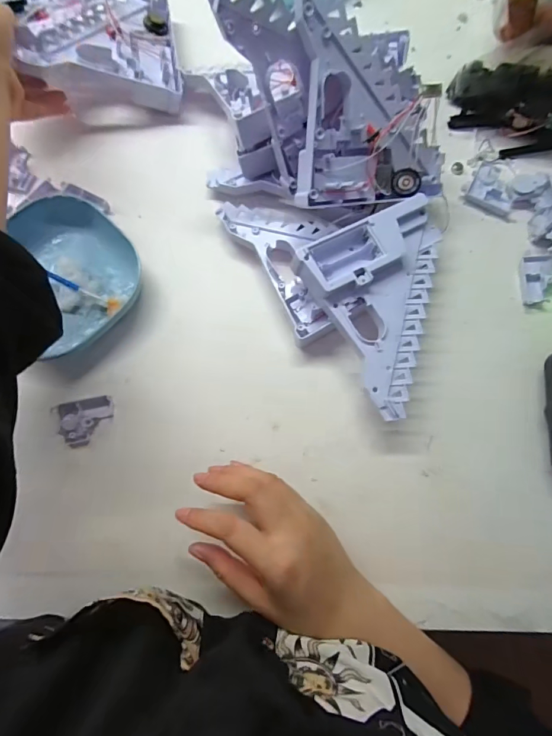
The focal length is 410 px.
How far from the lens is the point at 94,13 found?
0.417 meters

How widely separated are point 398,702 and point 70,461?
29.5 centimetres

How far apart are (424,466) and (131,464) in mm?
255

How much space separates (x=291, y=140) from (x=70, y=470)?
341 millimetres

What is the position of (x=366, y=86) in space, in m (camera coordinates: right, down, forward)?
(0.072, -0.226, 0.333)

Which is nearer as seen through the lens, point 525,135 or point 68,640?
point 68,640

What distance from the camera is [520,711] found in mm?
314

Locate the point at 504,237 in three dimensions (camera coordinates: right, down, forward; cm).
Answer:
(22.3, -12.7, 40.4)

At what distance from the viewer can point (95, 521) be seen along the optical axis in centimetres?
34.4

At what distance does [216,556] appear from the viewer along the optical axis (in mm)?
288

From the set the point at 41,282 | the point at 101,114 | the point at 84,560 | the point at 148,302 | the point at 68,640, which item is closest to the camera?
the point at 68,640

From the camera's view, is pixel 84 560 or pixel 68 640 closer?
pixel 68 640

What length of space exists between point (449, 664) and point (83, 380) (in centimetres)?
37.6

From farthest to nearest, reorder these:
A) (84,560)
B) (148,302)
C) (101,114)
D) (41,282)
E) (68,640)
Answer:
1. (101,114)
2. (148,302)
3. (84,560)
4. (41,282)
5. (68,640)

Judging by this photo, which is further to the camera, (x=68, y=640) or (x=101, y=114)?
(x=101, y=114)

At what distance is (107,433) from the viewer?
36.4cm

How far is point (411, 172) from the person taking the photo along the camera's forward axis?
0.364 meters

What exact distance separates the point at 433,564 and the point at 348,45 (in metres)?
0.415

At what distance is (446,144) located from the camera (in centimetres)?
43.5

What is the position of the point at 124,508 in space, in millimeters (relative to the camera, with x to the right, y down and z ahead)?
(-128, 119, 351)

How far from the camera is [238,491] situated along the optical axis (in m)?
0.283

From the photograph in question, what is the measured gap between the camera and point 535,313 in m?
0.390

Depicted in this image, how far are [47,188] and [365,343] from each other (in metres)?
0.349
